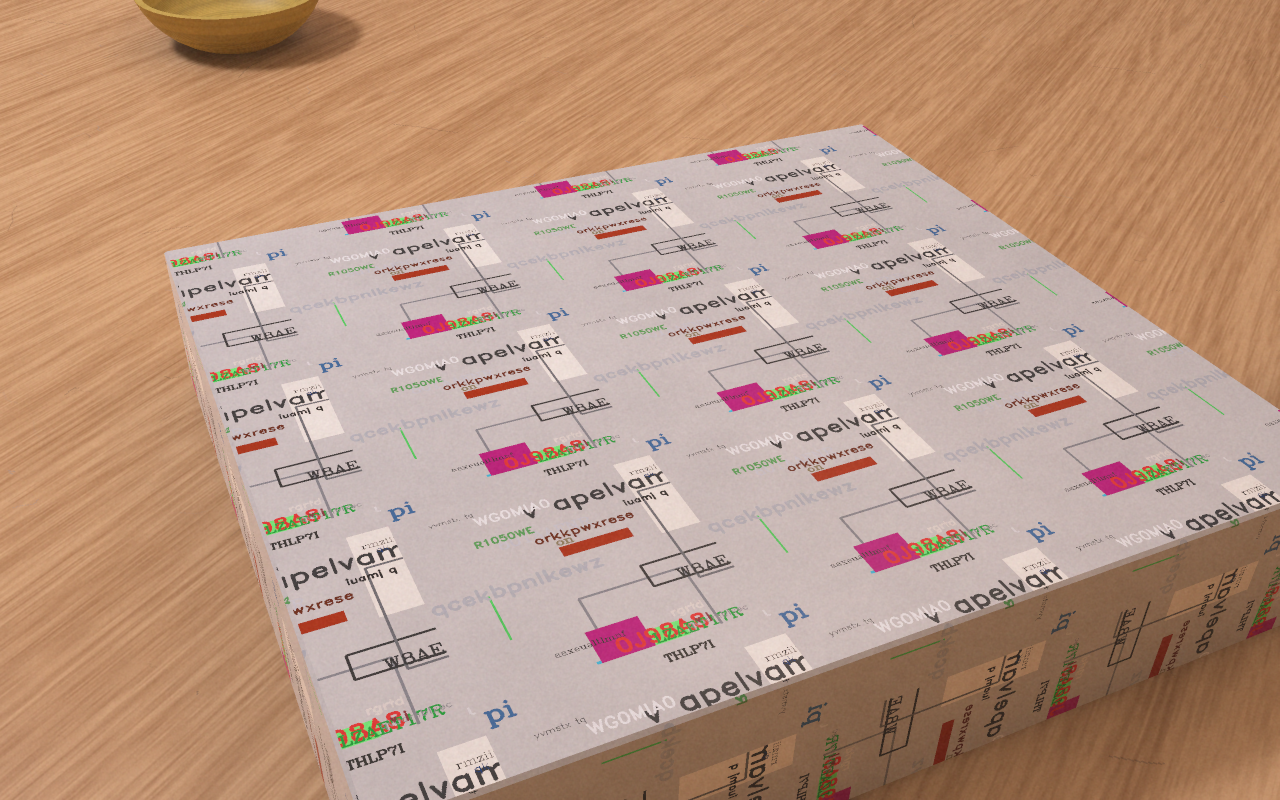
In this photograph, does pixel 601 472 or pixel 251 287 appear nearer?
pixel 601 472

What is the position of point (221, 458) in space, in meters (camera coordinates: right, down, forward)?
(-0.104, 0.014, 0.320)

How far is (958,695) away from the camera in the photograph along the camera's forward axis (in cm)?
25.1

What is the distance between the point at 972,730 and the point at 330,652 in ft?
0.42

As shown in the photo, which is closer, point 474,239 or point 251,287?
point 251,287

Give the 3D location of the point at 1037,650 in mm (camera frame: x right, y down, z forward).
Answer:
(78, 49, 254)

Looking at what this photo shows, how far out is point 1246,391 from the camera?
299 mm

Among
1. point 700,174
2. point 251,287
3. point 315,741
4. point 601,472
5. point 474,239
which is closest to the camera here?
point 315,741

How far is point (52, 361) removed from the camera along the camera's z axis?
373 millimetres

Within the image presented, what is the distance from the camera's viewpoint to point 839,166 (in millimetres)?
393

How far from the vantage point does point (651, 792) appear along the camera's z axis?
224 millimetres

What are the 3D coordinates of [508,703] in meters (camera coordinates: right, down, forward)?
(-0.022, 0.051, 0.218)

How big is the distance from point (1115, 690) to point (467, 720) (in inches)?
5.73

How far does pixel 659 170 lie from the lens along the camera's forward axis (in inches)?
15.28

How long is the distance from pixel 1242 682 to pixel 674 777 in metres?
0.14

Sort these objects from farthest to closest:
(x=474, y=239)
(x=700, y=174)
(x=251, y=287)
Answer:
(x=700, y=174), (x=474, y=239), (x=251, y=287)

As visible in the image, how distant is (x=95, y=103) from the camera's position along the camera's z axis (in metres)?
0.53

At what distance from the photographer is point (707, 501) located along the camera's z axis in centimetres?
26.3

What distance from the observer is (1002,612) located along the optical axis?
0.791 feet

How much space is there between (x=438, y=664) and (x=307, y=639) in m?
0.03

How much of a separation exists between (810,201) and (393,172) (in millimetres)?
178
